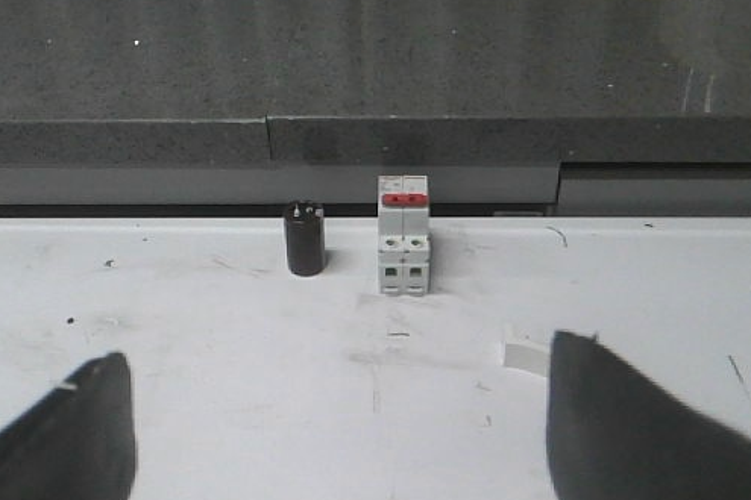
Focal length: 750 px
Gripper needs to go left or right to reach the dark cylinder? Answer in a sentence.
For the dark cylinder, it's left.
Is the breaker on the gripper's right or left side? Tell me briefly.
right
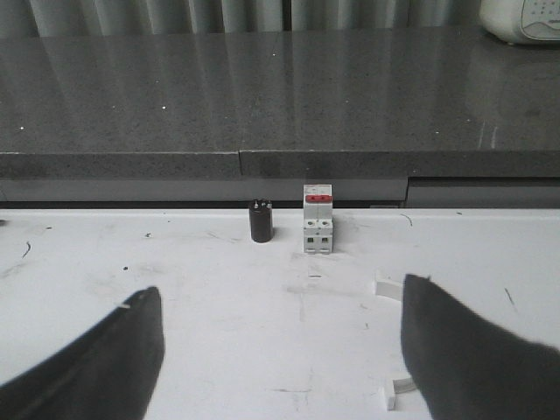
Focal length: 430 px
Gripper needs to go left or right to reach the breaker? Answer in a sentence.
For the breaker, it's right.
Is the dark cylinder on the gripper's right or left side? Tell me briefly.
left
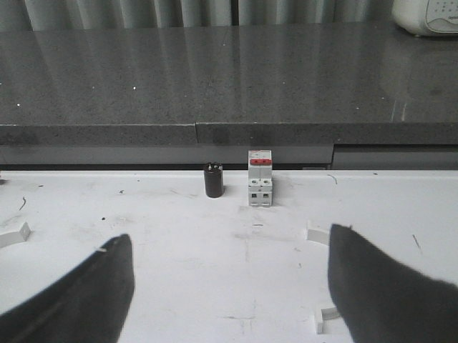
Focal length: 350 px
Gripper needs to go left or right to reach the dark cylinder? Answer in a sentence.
For the dark cylinder, it's left.
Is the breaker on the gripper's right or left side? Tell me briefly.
right
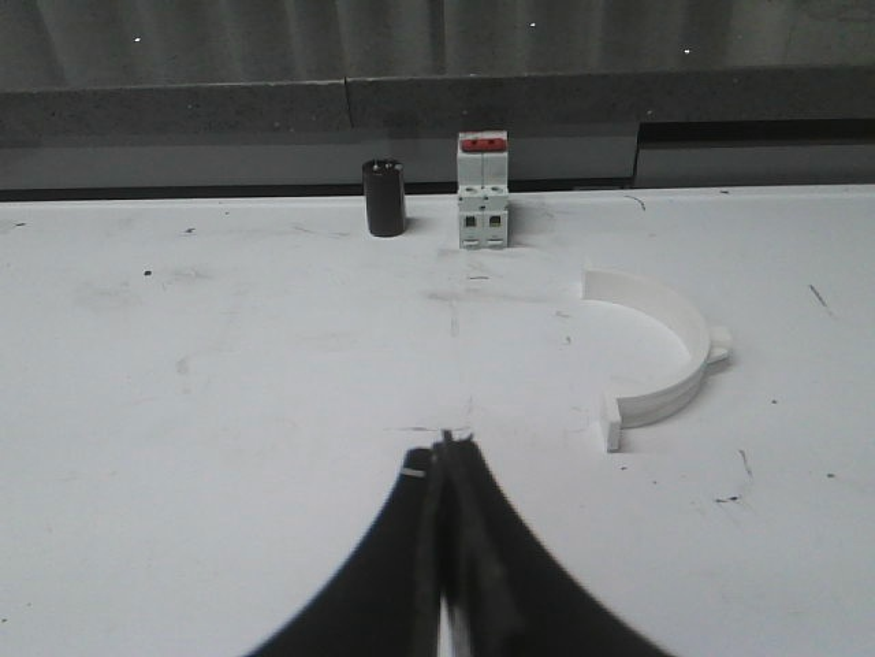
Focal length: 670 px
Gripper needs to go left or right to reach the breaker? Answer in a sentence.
For the breaker, it's right.
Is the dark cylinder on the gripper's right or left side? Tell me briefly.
left
